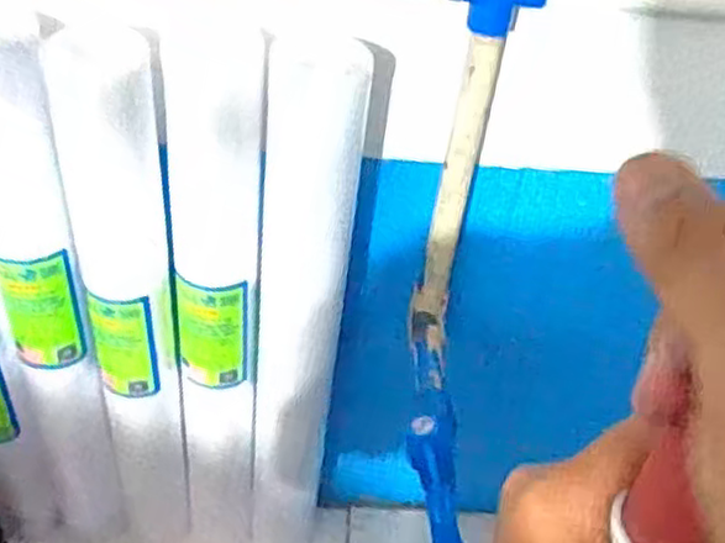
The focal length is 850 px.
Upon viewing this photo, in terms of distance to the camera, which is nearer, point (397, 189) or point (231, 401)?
point (397, 189)

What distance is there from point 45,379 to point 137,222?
192 millimetres

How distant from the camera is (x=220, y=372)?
2.158 feet

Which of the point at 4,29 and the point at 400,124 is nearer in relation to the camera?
the point at 4,29

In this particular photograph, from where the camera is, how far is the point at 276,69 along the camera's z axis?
50.8 cm

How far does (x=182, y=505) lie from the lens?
2.608 ft

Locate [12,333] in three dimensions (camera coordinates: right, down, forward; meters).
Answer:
(-0.262, 0.047, 0.637)

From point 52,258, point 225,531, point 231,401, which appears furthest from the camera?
point 225,531

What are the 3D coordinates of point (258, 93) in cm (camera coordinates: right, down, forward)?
(-6.3, -10.8, 52.0)

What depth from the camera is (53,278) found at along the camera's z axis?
1.957 ft

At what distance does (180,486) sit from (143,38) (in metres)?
0.438

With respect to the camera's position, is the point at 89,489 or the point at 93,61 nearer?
the point at 93,61

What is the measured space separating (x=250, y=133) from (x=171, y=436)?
1.008ft

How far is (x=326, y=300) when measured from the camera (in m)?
0.612

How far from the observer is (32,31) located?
0.498m

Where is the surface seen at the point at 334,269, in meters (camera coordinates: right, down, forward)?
(-0.020, -0.001, 0.594)

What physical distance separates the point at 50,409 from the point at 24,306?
11.8 cm

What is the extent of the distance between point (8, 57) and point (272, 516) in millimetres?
485

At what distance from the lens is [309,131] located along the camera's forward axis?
1.731ft

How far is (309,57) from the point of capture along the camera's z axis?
1.648ft

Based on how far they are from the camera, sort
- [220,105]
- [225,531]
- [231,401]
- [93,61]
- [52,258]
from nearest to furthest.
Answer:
[93,61] → [220,105] → [52,258] → [231,401] → [225,531]

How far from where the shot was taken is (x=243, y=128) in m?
0.533

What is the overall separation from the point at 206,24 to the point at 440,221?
0.679ft
